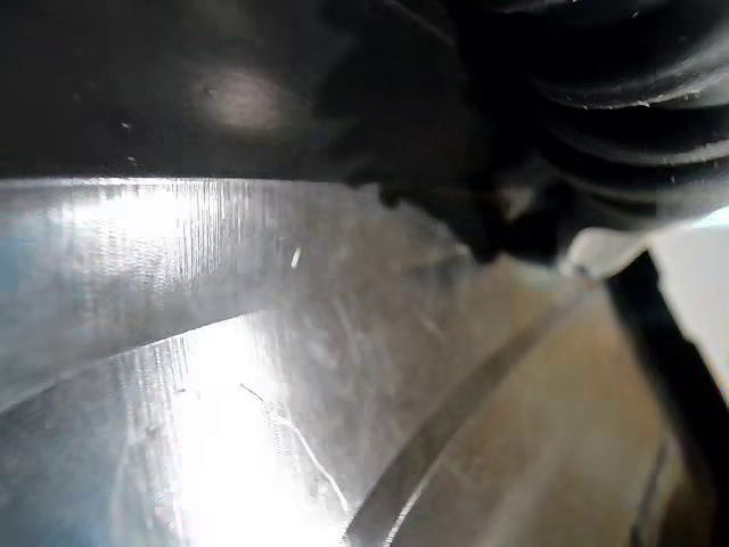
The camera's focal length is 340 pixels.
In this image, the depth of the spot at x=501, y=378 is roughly 10.1 centimetres.
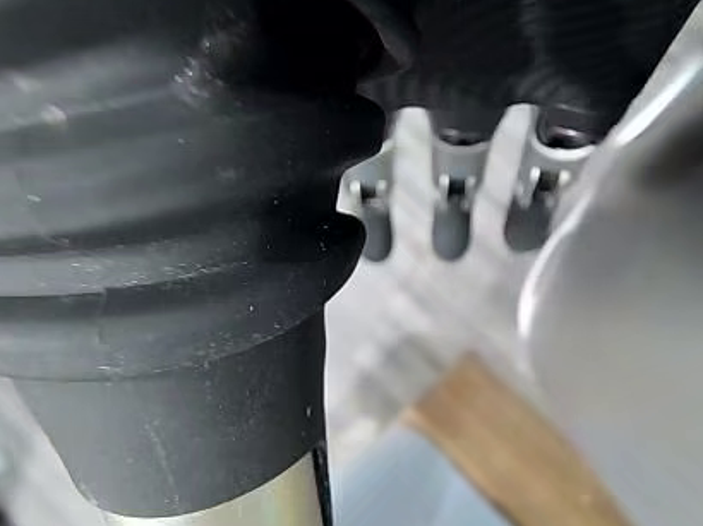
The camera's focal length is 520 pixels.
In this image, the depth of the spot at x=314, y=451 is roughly 7.8 centimetres.
